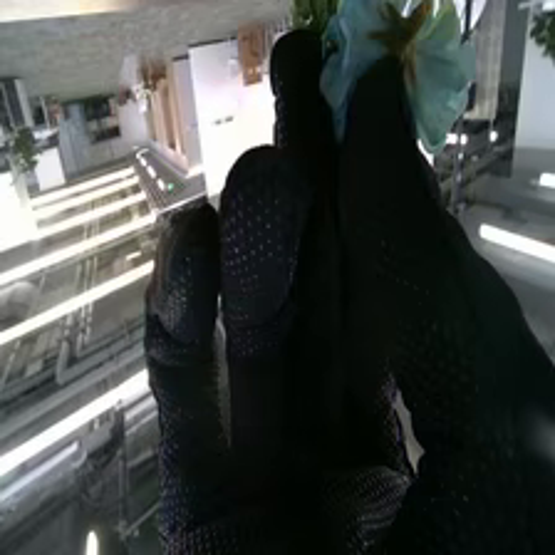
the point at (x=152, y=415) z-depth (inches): 118.8
